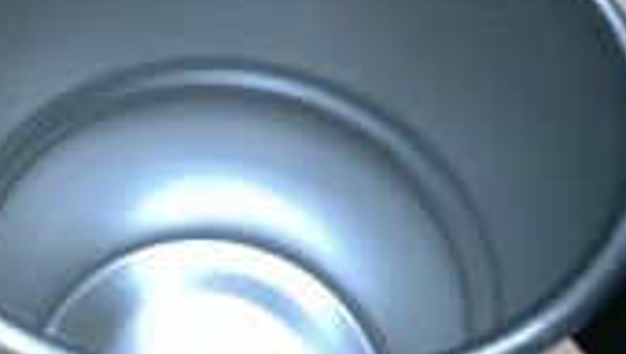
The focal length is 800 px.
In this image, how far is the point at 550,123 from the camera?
0.092 meters

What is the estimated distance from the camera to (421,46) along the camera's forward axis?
0.104 metres

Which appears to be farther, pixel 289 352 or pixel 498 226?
pixel 289 352

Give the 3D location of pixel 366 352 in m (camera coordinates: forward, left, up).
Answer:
(0.123, -0.007, -0.025)

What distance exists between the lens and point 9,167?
0.329 ft

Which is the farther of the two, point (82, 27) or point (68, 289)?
point (68, 289)

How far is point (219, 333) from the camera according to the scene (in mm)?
122

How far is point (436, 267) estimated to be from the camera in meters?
0.112

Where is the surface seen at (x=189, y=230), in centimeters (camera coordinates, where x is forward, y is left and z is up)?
(13.1, 2.0, -0.9)

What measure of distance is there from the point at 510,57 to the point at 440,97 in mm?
12

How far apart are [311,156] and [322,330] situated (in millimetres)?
26

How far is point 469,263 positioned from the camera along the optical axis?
0.106 meters

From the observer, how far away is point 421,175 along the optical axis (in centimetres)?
11.2

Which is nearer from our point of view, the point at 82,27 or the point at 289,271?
the point at 82,27

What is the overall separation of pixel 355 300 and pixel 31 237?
0.049 meters

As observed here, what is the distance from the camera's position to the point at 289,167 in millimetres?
125

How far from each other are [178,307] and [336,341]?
24mm

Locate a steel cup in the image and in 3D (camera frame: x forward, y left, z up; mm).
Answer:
(244, 186), at (128, 11, -1)
